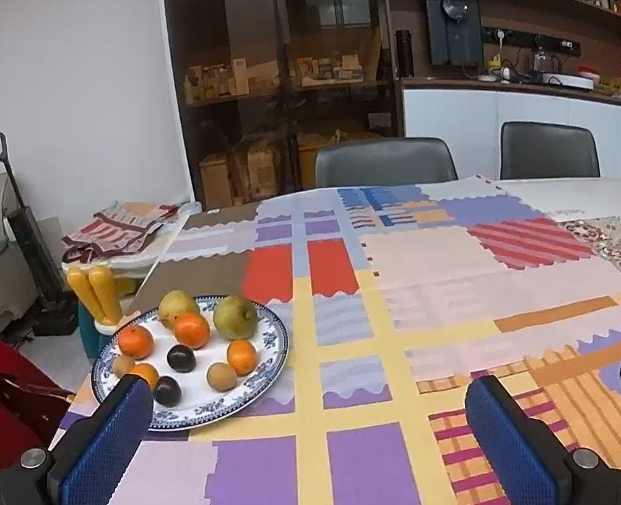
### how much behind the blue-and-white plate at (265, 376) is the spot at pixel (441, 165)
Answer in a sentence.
With the blue-and-white plate at (265, 376) set to zero depth, the spot at pixel (441, 165) sits at 588 millimetres.

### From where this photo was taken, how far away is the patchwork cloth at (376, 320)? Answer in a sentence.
The distance between the lens and the patchwork cloth at (376, 320) is 423 millimetres.

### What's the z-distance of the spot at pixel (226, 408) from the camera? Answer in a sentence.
From the lens, the spot at pixel (226, 408) is about 303 millimetres away.

